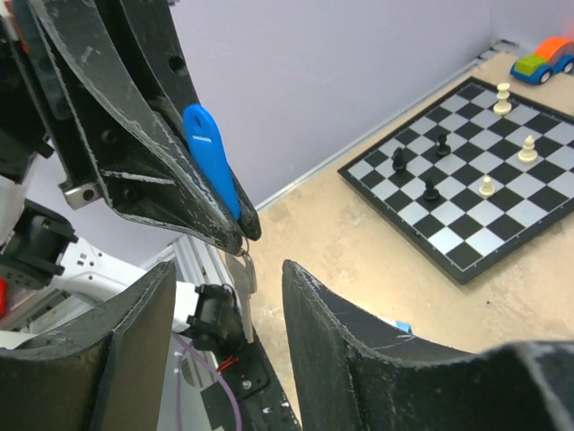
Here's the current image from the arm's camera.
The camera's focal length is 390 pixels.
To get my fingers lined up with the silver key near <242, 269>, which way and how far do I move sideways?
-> Right 0.7 cm
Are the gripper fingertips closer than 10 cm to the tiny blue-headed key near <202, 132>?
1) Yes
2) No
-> 1
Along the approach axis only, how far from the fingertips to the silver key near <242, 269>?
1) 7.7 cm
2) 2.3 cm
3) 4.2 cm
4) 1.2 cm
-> 4
